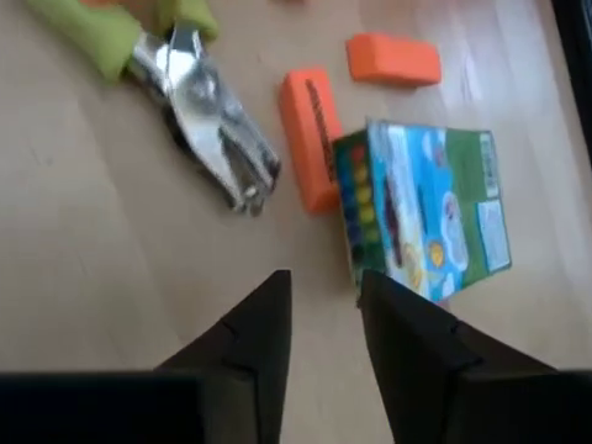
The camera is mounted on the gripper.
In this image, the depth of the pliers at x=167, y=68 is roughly 0.126 m.
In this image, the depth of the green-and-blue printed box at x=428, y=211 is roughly 0.162 m.
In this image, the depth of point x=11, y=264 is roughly 0.108 m.
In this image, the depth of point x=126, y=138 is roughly 0.128 m.
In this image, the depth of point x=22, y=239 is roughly 0.110 m.
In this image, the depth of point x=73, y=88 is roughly 0.120 m.
